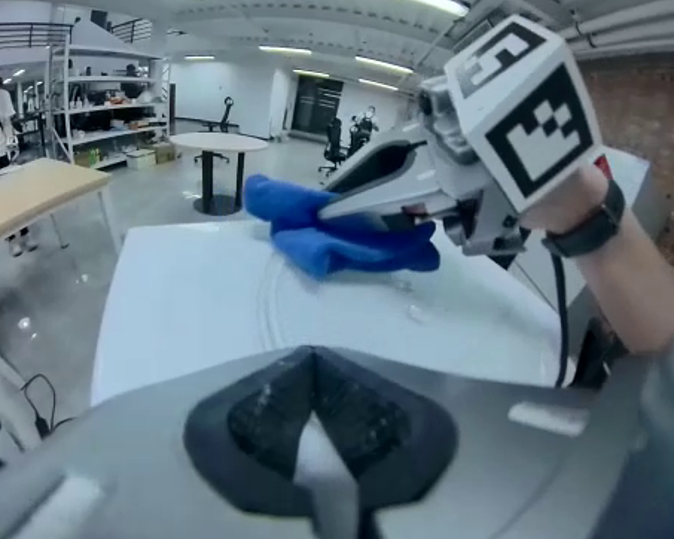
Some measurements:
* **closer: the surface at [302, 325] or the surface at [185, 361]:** the surface at [185, 361]
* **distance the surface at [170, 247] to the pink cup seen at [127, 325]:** can't see any pink cup
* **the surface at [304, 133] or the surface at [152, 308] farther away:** the surface at [304, 133]
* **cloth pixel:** [338, 244]
